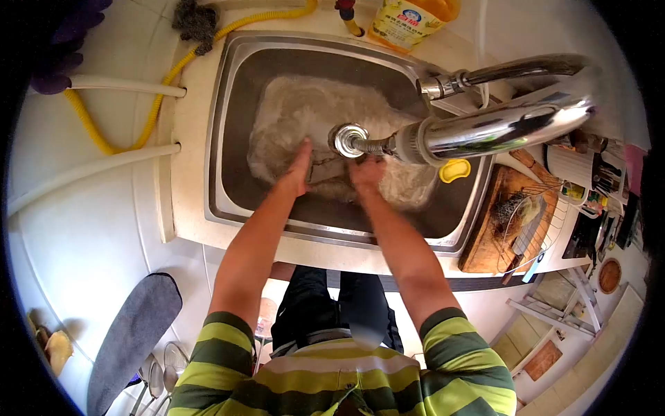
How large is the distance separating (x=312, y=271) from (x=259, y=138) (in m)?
0.46

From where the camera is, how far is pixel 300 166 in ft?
1.49

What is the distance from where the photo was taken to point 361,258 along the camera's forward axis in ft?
1.62

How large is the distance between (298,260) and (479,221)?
47.4 centimetres

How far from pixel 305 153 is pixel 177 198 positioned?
1.111ft

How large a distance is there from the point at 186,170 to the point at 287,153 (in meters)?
0.29

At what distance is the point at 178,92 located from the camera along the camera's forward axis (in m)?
0.33

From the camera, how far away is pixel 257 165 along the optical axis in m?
0.58

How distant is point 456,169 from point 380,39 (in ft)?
1.18

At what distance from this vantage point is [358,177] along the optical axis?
0.49 m

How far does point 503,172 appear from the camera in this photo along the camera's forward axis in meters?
0.40

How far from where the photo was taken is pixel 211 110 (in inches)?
13.86

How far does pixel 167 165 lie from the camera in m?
0.38

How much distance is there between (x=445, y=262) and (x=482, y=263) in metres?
0.13

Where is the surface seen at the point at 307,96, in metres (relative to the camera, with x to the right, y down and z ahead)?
(-0.072, -0.298, 0.534)

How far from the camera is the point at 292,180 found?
0.44m

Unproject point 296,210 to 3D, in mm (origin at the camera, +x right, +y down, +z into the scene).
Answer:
(-103, 18, 580)

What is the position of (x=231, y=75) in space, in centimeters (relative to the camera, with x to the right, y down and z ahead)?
(-21.4, -26.8, 34.7)
